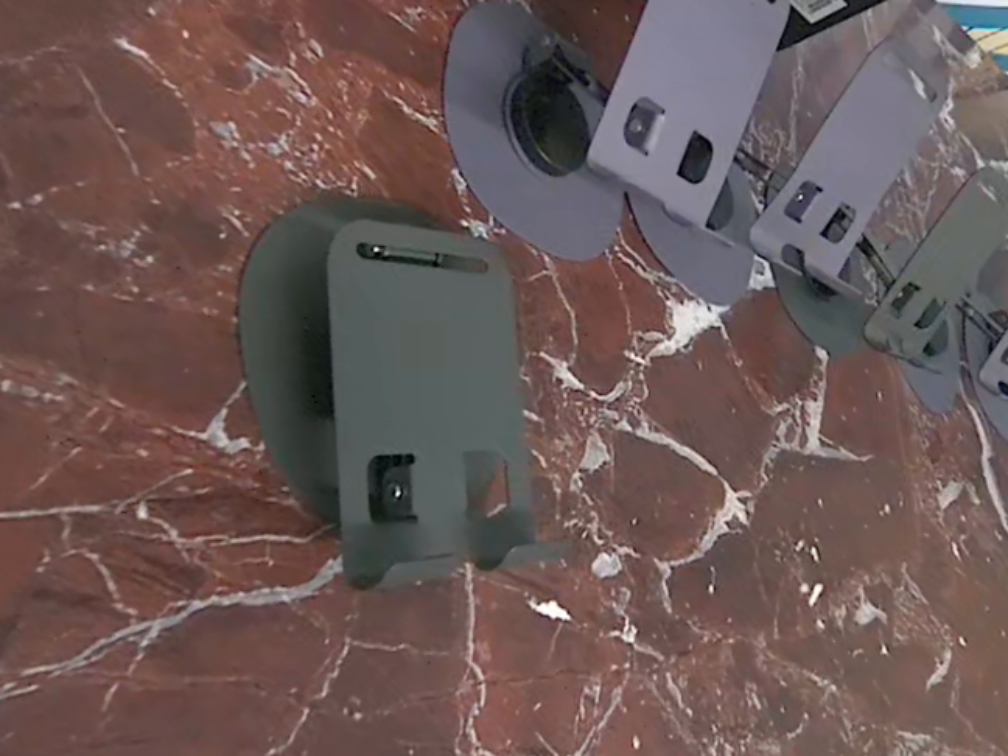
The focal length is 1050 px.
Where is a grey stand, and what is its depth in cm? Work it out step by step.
Location: (374, 313)
Edge pixels: (255, 408), (518, 365)
Apparent size = √((518 − 255)² + (408 − 365)²) = 266 px
Actual size ≈ 6.7 cm
Distance from the camera = focal length × actual size ÷ apparent size = 1050 × 6.7 ÷ 266 = 26.4 cm
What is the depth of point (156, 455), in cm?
22.3
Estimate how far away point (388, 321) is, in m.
0.257
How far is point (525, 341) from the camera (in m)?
0.320
